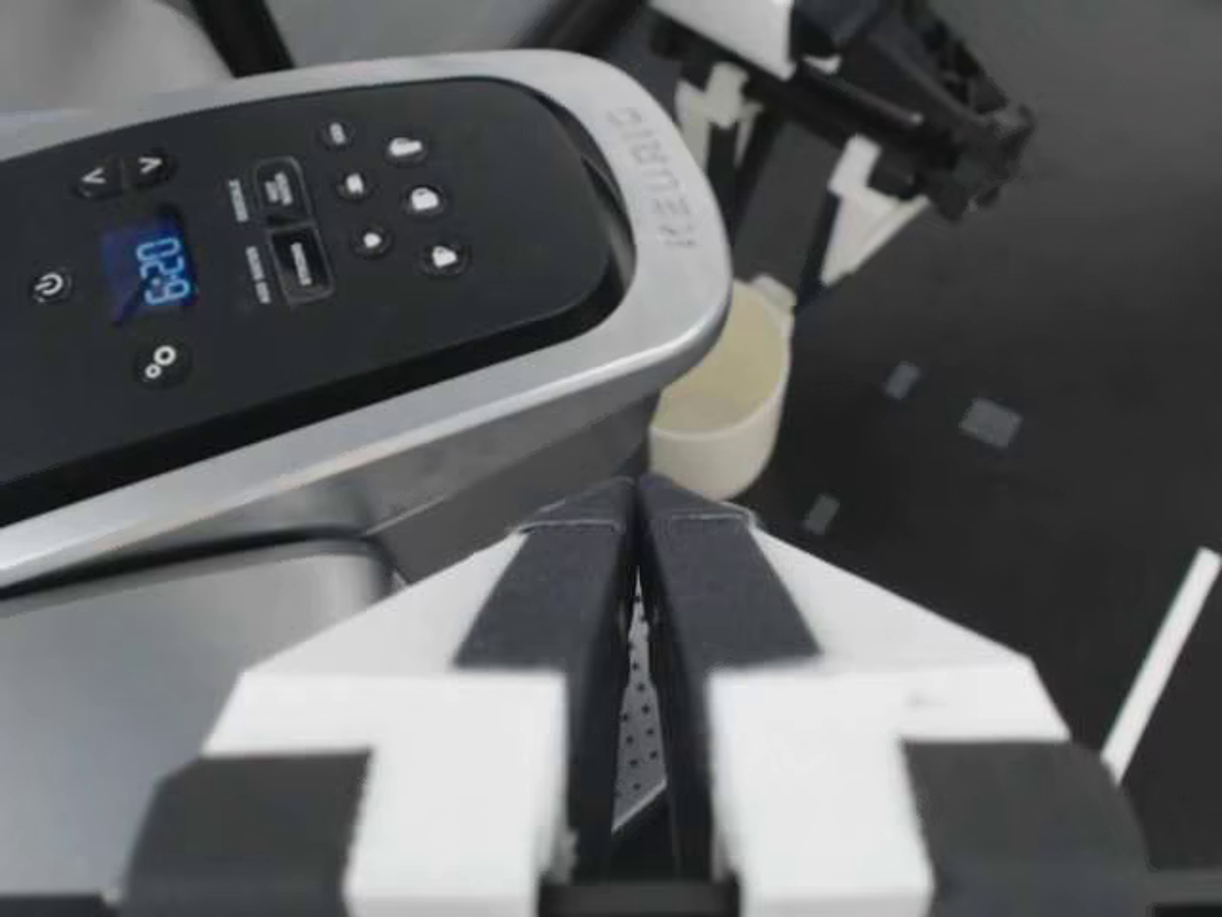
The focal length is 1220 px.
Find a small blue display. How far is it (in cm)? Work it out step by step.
Position in the image: (146, 256)
Edges: (108, 275), (190, 257)
Size in pixels = √((190 - 108)² + (275 - 257)²) = 84 px
Real size ≈ 1.7 cm
Distance = focal length × real size / size in pixels = 1220 × 1.7 / 84 = 24.7 cm
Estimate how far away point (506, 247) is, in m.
0.26
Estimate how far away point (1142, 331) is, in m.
0.57
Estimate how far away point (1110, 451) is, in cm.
54.8
